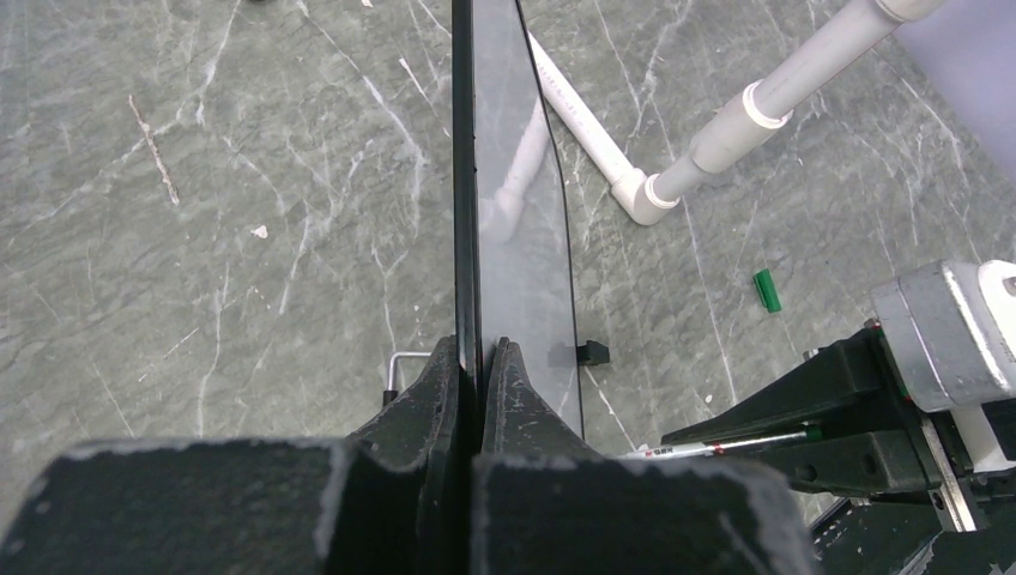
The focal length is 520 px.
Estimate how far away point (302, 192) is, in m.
0.425
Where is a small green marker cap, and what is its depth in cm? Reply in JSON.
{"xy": [763, 278], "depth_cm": 48.9}
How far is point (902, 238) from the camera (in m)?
0.555
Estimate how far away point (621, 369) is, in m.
0.441
